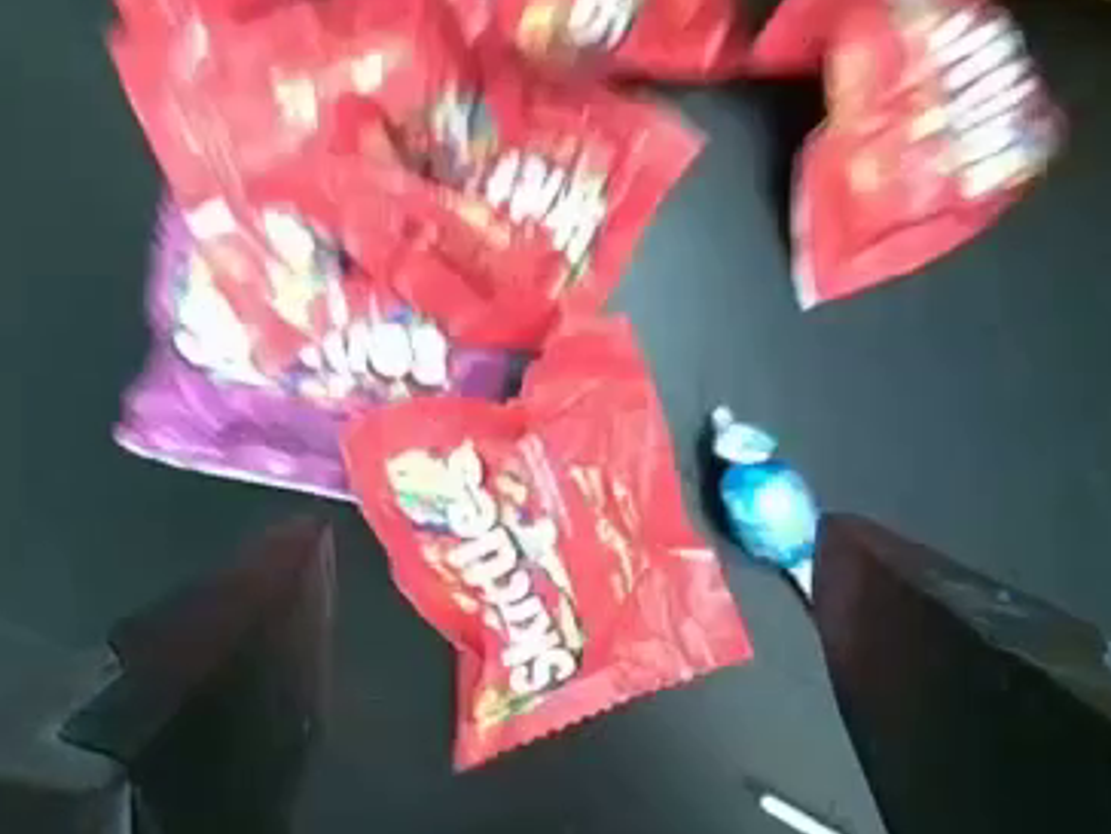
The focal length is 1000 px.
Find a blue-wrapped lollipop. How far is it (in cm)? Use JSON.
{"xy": [761, 499], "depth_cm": 22.2}
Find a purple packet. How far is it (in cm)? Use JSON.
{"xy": [233, 358], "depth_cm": 21.1}
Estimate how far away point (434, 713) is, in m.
0.22
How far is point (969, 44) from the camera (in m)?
0.21
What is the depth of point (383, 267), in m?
0.20
